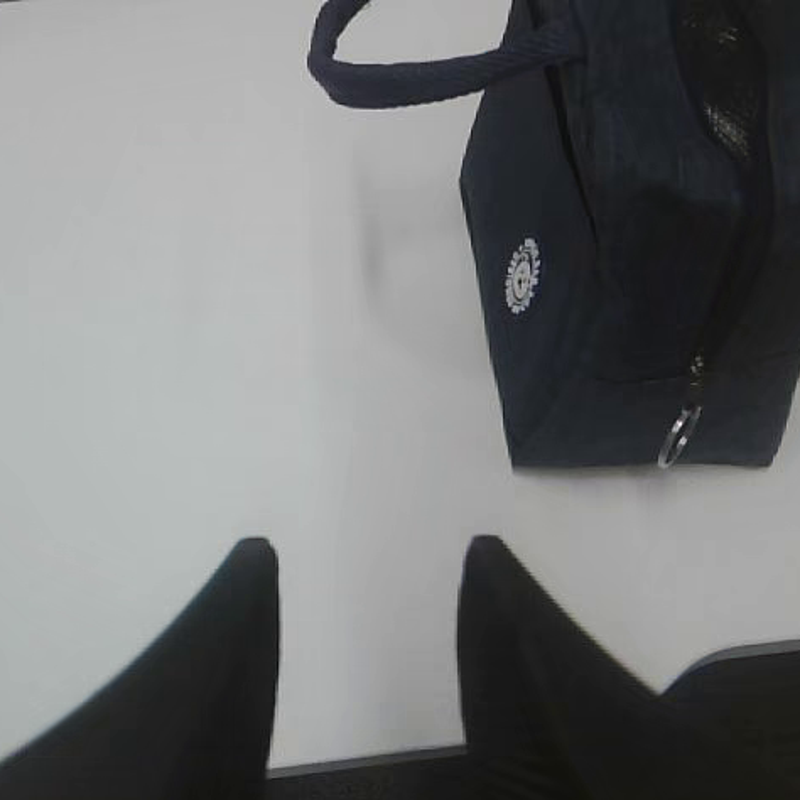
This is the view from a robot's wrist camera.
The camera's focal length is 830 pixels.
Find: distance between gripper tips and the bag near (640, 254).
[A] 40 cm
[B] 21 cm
B

